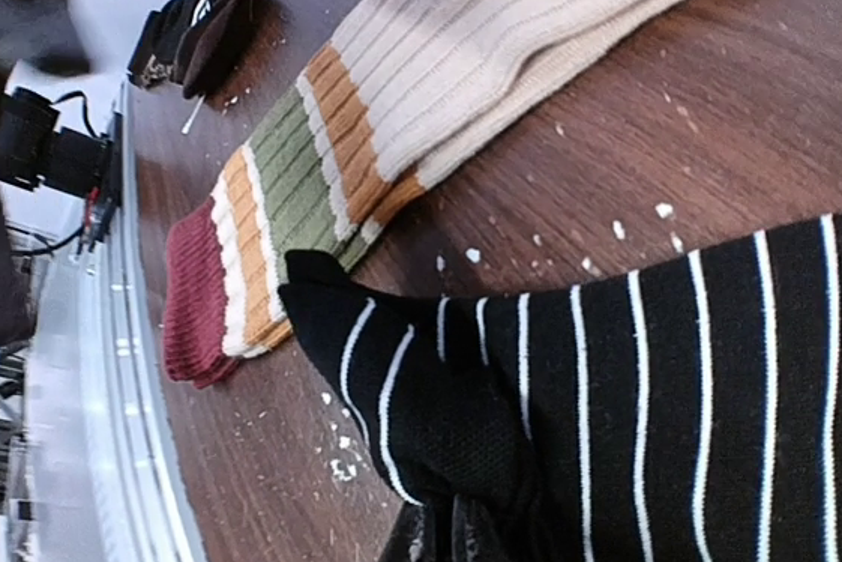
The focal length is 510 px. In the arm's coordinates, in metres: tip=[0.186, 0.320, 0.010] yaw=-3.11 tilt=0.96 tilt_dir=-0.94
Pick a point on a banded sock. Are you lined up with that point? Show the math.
Banded sock: at (709, 401)
Spot straight below the gripper: (474, 514)
Gap right in the image ~ 0.051 m
Gap up in the image ~ 0.020 m
Image right, in the arm's axes = (cos(yaw), sin(yaw)) = (cos(-3.11), sin(-3.11)) = (-1.000, -0.032)
Image up, in the arm's axes = (-sin(yaw), cos(yaw)) = (0.032, -1.000)
Move = gap right * image right + gap up * image up = 0.051 * (-1.000, -0.032) + 0.020 * (0.032, -1.000) = (-0.050, -0.022) m
Target = tip + move = (0.186, 0.320) + (-0.050, -0.022) = (0.136, 0.298) m
Distance to move = sqrt((-0.050)**2 + (-0.022)**2) = 0.055 m
Lined up (within 0.02 m)? 0.055 >= 0.02, so no
